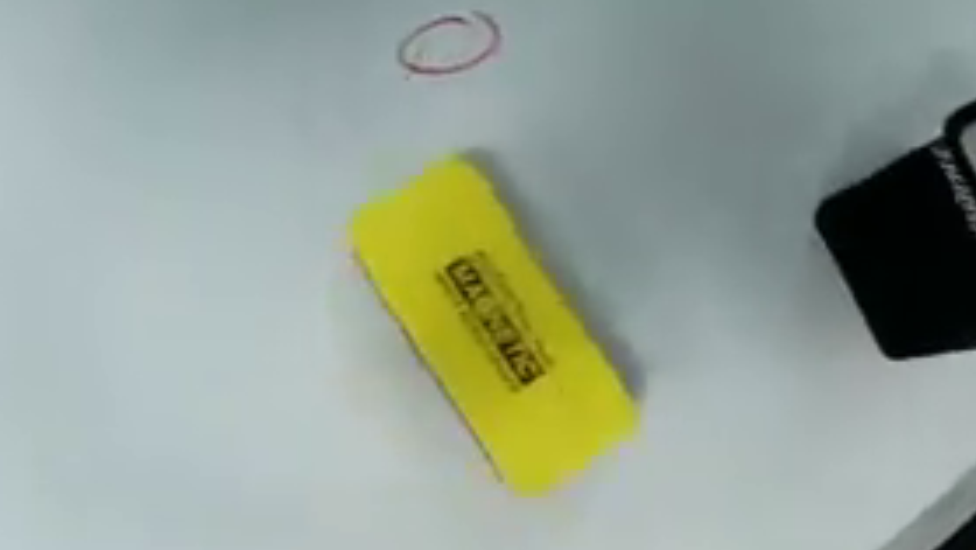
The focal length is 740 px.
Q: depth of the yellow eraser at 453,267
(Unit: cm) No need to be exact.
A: 23 cm.
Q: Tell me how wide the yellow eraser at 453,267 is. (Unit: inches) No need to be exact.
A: 2 in.
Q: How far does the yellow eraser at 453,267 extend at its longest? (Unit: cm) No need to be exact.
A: 11 cm.
